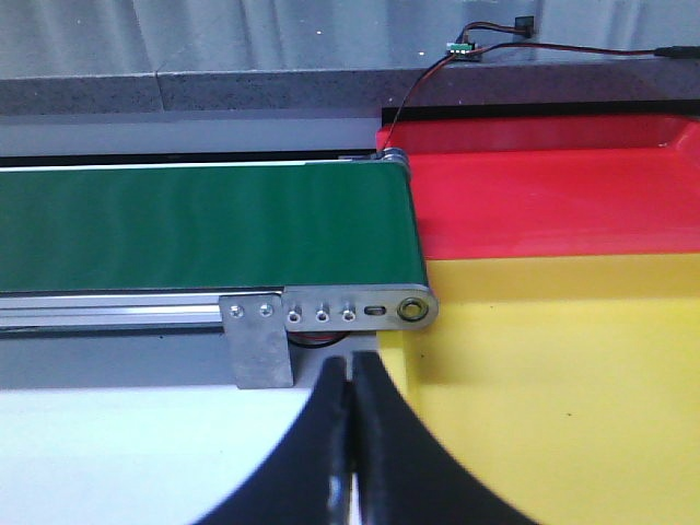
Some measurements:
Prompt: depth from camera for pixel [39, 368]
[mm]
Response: 336 millimetres

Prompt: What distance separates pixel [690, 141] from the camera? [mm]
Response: 541 millimetres

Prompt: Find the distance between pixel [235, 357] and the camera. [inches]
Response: 11.9 inches

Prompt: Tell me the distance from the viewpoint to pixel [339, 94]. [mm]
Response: 534 millimetres

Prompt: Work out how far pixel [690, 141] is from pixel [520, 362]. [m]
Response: 0.369 metres

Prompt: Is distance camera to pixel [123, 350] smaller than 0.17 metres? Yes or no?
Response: No

